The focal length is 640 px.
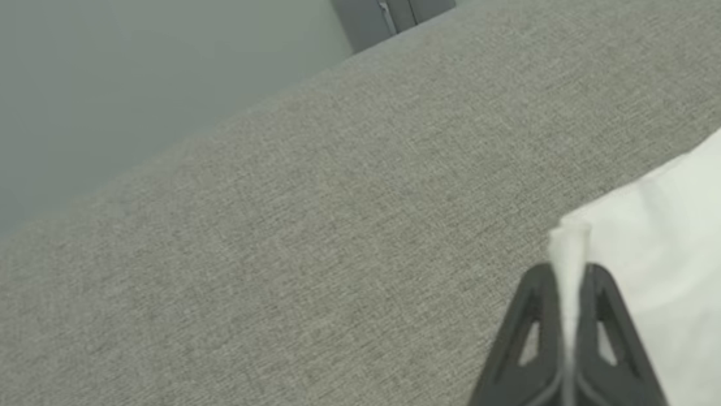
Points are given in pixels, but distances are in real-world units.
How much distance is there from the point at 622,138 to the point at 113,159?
52.8 centimetres

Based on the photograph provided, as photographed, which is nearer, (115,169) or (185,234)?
(185,234)

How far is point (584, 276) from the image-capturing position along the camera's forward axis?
92 mm

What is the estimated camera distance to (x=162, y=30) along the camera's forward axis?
0.60 m

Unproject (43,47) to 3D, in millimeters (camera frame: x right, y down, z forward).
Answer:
(-234, -118, 577)

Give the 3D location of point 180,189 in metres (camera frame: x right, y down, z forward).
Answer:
(-0.074, -0.005, 0.305)

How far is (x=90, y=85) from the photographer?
0.61m

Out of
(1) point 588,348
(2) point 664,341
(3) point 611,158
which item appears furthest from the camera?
(3) point 611,158

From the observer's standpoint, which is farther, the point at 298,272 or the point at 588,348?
the point at 298,272

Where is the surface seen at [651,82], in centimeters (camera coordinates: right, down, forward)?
(11.7, -5.1, 24.6)

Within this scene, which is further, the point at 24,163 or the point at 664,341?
the point at 24,163

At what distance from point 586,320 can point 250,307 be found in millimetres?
171

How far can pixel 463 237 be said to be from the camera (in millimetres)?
227

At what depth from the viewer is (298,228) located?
0.846 ft

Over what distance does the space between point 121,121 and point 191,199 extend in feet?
1.23

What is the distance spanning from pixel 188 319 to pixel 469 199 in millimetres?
108

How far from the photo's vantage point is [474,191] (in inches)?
9.43

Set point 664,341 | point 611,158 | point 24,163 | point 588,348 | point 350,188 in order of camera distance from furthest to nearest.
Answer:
point 24,163
point 350,188
point 611,158
point 664,341
point 588,348

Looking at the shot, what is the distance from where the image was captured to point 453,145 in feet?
0.85

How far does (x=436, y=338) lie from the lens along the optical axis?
0.671 feet

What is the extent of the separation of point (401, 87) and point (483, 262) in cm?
11.4

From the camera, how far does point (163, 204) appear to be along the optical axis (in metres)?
0.30

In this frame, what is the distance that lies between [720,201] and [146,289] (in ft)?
0.70
